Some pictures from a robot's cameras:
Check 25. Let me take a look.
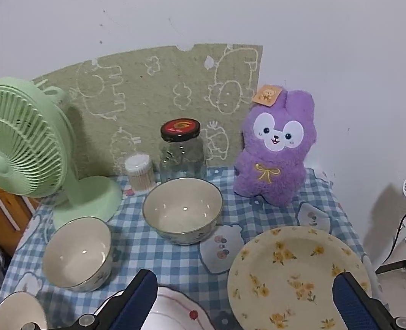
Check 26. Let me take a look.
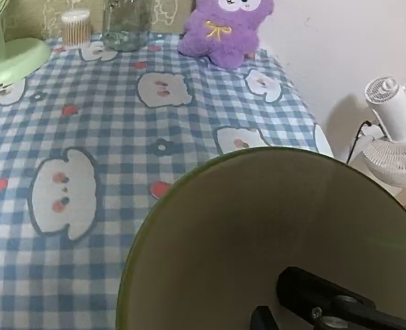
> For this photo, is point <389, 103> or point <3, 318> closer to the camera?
point <3, 318>
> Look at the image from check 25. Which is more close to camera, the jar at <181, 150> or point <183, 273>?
point <183, 273>
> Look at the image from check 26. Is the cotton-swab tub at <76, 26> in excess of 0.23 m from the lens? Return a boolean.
True
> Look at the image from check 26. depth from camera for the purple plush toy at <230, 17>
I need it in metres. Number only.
0.43
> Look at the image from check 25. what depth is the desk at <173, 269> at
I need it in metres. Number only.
0.33
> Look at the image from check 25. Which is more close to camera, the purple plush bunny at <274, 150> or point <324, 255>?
point <324, 255>
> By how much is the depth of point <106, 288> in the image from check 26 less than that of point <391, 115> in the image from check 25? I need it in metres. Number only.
0.22
